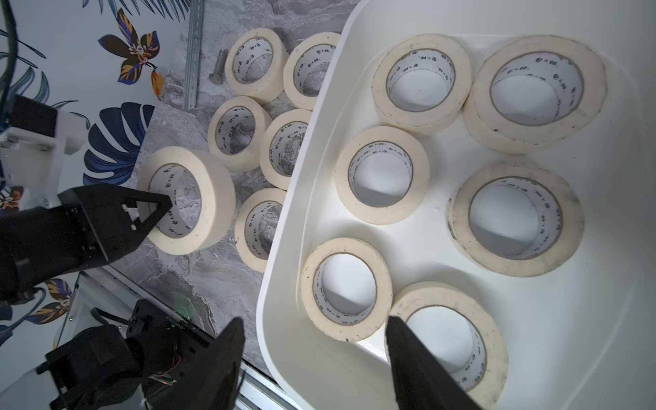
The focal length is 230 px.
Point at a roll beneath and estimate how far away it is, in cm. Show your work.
Location: (557, 60)
Edge pixels: (505, 47), (561, 139)
Size in pixels = √((561 - 505)² + (139 - 47)²) = 108 px
Physical size ≈ 11.8 cm
Distance = focal length × physical size / size in pixels = 230 × 11.8 / 108 = 25.1 cm
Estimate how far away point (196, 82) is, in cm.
47.8
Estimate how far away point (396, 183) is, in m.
0.32
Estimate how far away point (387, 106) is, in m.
0.31
